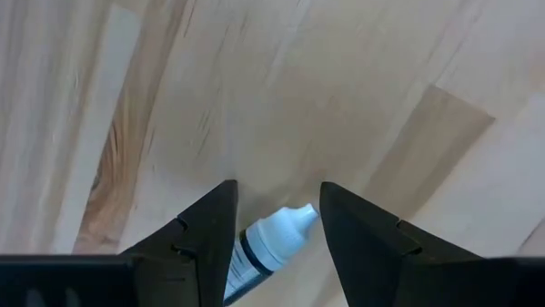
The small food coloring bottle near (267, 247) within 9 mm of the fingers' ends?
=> nope
